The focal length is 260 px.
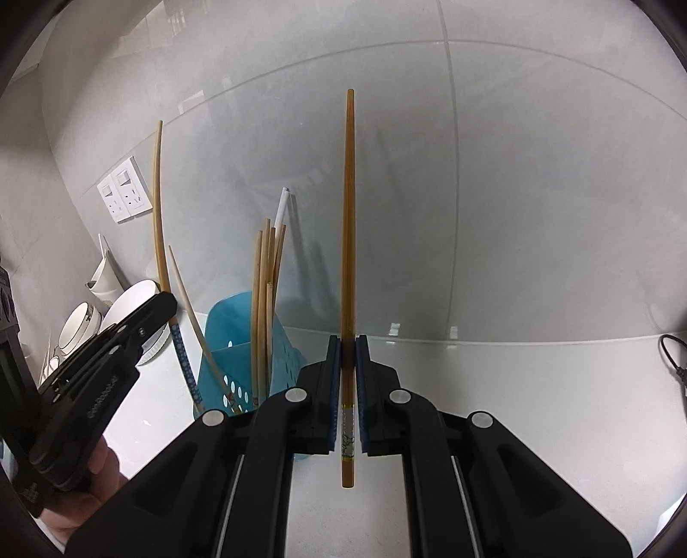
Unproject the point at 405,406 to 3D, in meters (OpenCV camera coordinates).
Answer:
(0.017, 0.039, 0.074)

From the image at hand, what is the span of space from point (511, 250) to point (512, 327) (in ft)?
0.398

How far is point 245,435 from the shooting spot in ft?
0.215

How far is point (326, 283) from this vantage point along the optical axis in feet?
1.015

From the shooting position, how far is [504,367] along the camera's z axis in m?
0.280

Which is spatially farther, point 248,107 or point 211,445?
point 248,107

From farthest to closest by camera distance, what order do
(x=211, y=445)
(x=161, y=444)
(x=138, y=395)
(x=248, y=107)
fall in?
(x=138, y=395) → (x=161, y=444) → (x=248, y=107) → (x=211, y=445)

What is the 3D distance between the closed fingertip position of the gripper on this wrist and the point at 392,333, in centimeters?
22.5

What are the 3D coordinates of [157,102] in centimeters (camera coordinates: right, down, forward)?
(-21.0, -19.4, 18.0)

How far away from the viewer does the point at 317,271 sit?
29.9 cm

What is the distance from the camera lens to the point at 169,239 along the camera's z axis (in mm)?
332

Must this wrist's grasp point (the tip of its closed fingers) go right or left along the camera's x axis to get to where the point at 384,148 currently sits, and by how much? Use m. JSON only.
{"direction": "right", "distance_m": 0.026}

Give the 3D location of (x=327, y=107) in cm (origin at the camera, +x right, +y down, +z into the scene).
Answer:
(-1.7, -13.3, 17.1)

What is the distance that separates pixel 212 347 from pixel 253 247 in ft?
0.415

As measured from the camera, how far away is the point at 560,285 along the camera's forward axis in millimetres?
219

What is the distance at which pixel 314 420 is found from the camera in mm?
72

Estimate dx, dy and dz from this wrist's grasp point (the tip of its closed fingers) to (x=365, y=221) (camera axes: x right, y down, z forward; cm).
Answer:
(1.3, -9.0, 10.8)

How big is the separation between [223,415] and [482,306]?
279 mm

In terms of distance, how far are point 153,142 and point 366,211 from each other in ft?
0.885

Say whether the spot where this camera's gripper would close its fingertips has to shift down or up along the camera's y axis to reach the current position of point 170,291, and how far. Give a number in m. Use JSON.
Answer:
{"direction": "up", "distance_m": 0.028}

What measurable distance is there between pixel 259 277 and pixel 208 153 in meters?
0.144

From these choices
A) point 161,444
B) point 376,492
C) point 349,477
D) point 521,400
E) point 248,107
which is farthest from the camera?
point 161,444

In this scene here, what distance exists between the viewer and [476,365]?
0.295 meters

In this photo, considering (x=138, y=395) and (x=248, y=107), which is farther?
(x=138, y=395)

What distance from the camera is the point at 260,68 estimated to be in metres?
0.154

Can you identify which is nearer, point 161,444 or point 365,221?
point 365,221

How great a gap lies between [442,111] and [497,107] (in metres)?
0.042
